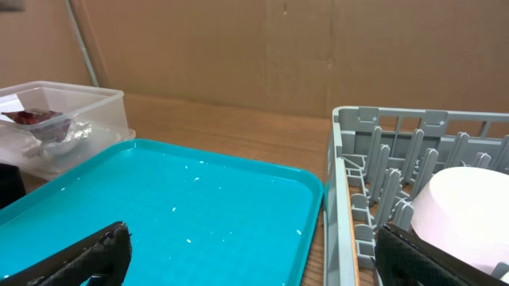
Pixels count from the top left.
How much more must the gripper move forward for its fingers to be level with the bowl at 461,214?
I'd say 9.9 cm.
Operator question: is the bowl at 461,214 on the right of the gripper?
yes
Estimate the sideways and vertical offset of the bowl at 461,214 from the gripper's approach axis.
Shift 17.5 cm to the right and 7.3 cm down.
